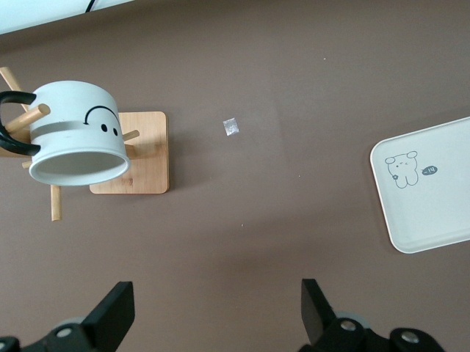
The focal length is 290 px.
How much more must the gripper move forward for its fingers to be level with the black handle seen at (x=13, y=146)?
roughly 3.6 in
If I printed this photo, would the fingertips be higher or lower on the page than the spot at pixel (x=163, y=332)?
higher
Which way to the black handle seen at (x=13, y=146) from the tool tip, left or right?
left
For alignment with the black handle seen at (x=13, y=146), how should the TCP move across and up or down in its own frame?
left: 7.4 in / up: 3.3 in
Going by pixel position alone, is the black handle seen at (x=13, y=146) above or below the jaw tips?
above
